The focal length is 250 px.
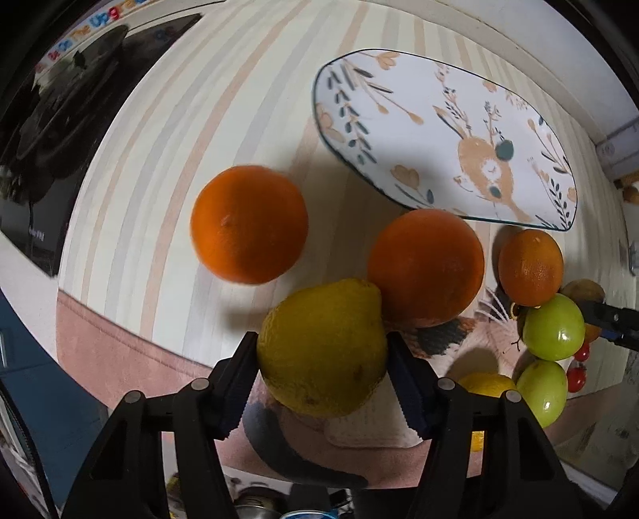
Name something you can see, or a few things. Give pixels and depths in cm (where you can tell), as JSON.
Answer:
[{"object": "oval deer-pattern plate", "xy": [439, 131], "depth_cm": 15.4}, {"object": "yellow lemon", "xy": [323, 347], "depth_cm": 8.5}, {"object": "cat-shaped mat", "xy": [376, 431], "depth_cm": 14.4}, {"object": "black stove", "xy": [60, 119]}]

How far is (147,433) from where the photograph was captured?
0.157 ft

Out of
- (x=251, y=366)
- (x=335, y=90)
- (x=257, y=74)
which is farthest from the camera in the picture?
(x=257, y=74)

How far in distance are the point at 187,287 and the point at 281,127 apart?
132mm

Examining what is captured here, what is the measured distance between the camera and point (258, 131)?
15.6cm

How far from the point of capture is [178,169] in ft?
0.498

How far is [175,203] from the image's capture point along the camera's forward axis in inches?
5.91

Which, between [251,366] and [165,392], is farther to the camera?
[165,392]

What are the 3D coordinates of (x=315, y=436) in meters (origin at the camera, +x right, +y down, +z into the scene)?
(-0.004, 0.115, 0.143)

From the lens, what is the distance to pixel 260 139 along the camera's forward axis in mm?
156

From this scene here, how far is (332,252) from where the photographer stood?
0.498 feet

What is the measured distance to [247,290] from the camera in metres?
0.148

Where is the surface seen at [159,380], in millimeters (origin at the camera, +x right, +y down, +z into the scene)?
(-120, 82, 141)

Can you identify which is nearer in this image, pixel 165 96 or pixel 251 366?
pixel 251 366

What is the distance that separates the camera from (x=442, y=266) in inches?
3.81

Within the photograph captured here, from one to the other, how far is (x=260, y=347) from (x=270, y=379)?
14mm

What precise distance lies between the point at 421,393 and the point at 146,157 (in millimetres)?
239

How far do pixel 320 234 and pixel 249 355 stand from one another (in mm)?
88
